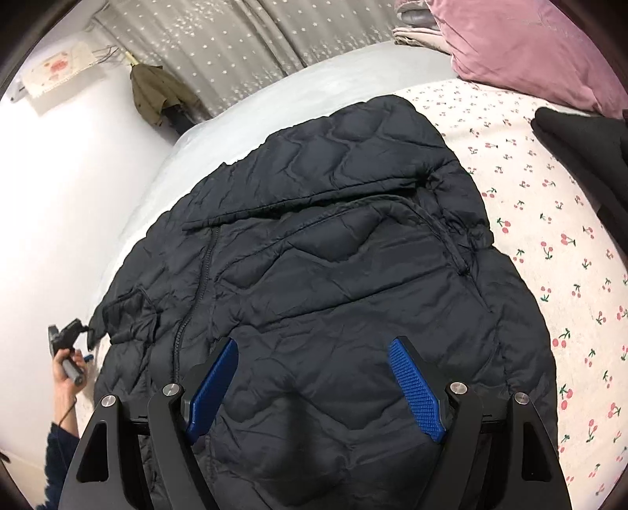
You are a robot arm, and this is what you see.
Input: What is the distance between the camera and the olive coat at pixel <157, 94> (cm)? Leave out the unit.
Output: 135
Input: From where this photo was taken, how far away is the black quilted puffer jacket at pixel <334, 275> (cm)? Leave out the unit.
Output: 19
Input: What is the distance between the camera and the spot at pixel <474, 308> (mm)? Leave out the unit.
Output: 132
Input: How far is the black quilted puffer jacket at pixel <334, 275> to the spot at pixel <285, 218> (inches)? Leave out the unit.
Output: 4
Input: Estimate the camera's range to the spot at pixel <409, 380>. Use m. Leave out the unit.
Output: 0.09
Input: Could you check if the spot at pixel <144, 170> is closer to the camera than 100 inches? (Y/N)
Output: Y
